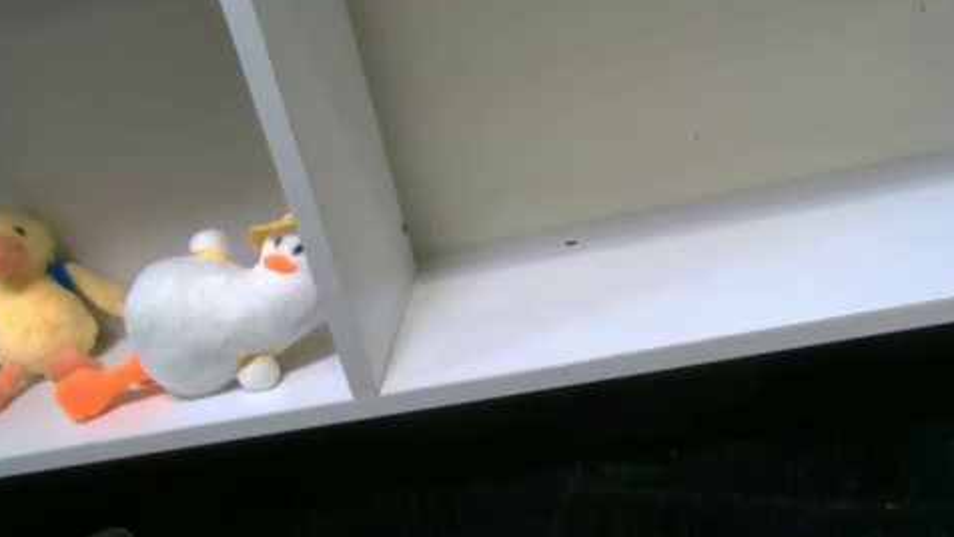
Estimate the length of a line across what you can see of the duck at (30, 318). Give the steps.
Real span ≈ 11.2 cm
Edges: (11, 401), (51, 236)
Span in pixels = √((51 − 11)² + (401 − 236)²) = 170 px
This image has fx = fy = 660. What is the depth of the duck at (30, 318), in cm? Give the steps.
Distance = focal length × real span / span in pixels = 660 × 11.2 / 170 = 43.5 cm
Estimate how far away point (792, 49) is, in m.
0.426
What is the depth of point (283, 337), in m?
0.344
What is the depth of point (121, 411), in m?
0.363
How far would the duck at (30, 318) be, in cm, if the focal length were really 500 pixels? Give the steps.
Distance = focal length × real span / span in pixels = 500 × 11.2 / 170 = 32.9 cm
